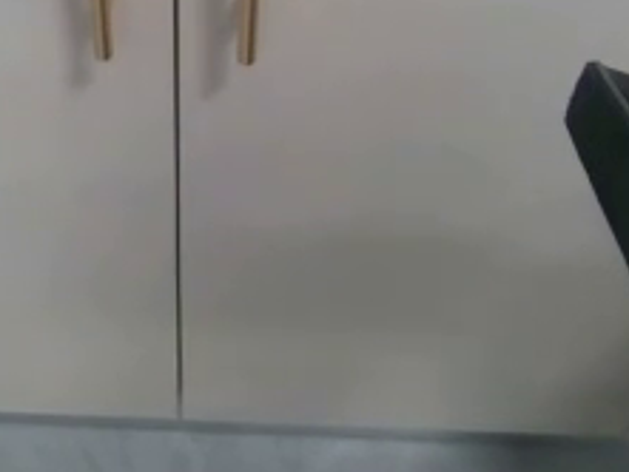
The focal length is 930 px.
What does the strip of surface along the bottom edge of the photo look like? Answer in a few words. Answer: Pale grey, faintly mottled
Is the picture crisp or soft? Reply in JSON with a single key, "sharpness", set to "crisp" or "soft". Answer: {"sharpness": "soft"}
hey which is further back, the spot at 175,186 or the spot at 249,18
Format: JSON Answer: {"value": "spot at 175,186"}
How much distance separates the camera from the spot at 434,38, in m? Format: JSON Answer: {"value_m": 0.520}
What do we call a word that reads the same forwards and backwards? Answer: A word that reads the same in both directions is called a palindrome.
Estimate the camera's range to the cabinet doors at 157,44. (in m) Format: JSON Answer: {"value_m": 0.509}
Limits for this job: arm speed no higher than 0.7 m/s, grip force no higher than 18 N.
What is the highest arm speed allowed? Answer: The arm may move at up to 0.7 m/s.
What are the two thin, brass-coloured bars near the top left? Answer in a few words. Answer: Door handles
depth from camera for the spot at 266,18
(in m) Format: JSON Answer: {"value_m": 0.502}
